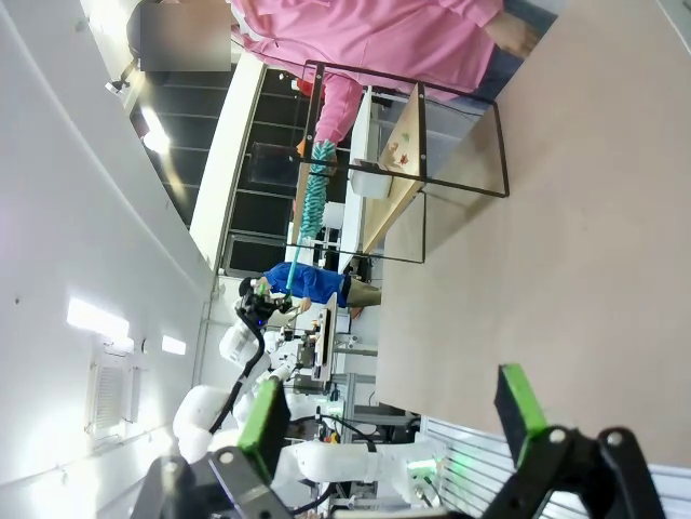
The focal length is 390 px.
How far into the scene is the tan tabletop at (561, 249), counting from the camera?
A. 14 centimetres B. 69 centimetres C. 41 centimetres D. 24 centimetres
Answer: C
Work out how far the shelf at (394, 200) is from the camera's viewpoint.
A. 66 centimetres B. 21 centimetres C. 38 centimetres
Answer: A
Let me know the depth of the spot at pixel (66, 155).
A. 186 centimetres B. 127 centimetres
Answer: A
